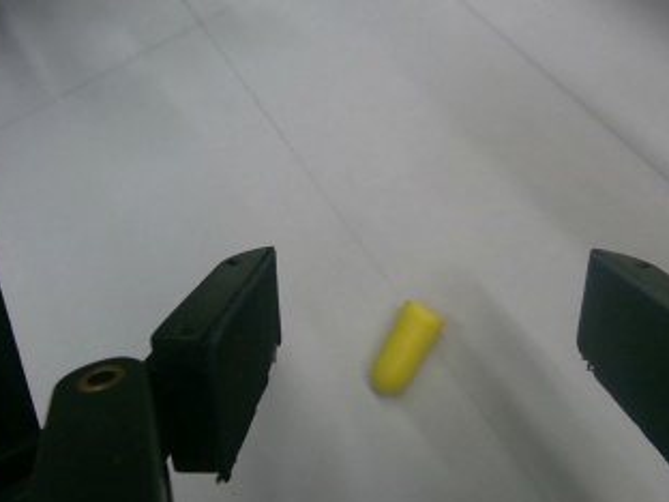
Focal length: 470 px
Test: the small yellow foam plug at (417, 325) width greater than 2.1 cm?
No.
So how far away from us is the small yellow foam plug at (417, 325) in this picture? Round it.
Roughly 12 cm.
